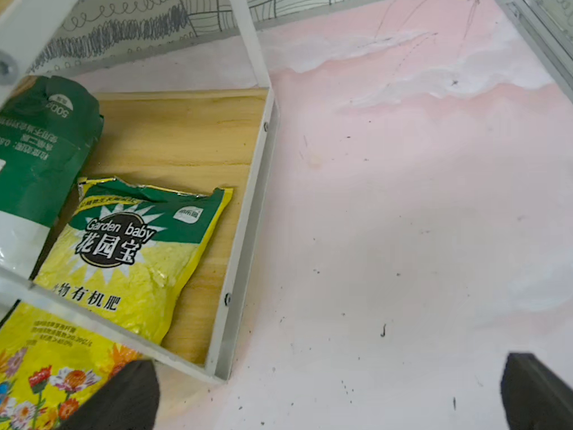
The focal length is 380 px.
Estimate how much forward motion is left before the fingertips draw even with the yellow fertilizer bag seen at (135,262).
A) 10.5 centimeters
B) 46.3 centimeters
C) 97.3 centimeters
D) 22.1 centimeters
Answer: A)
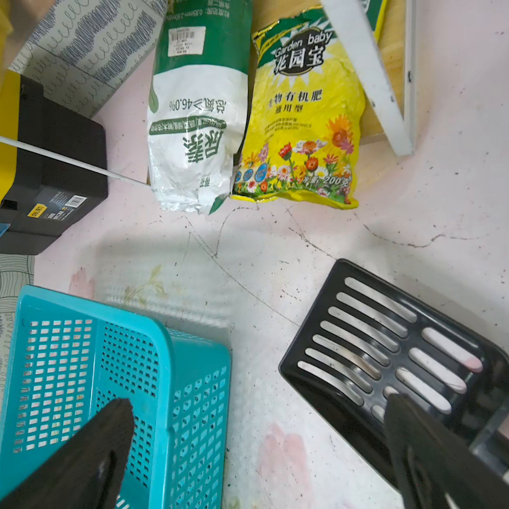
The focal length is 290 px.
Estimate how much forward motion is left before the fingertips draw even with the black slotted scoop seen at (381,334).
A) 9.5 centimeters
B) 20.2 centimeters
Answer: A)
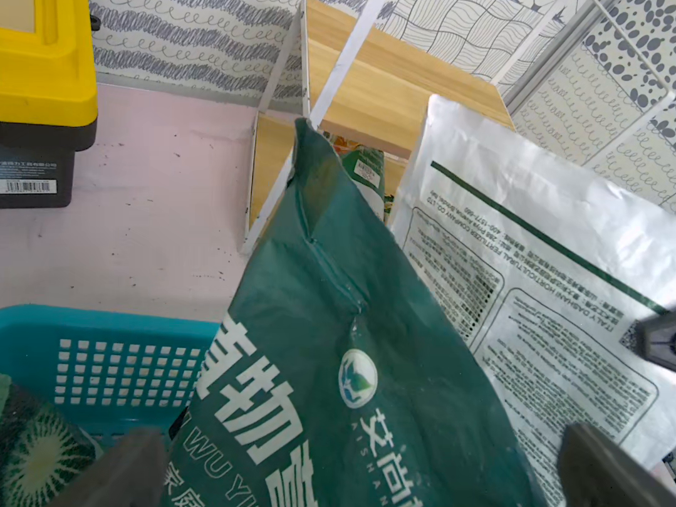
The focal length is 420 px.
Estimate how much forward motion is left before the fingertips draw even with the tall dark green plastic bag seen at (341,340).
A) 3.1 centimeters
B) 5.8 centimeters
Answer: B)
